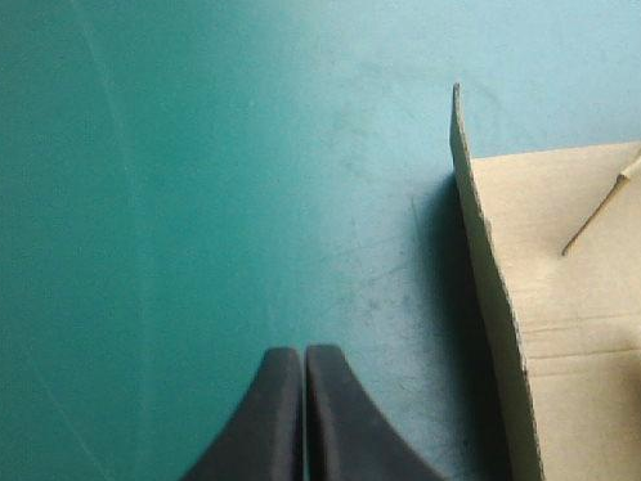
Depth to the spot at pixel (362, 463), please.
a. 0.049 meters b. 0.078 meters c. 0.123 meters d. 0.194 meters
b.
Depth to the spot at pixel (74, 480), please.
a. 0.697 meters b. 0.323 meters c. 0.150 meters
b.
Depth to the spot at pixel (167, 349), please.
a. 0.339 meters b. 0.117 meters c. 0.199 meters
a.
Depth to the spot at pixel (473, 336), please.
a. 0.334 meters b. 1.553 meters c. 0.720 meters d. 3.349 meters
a.
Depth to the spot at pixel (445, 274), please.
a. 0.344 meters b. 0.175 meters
a.
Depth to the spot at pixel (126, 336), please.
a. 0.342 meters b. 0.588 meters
a.
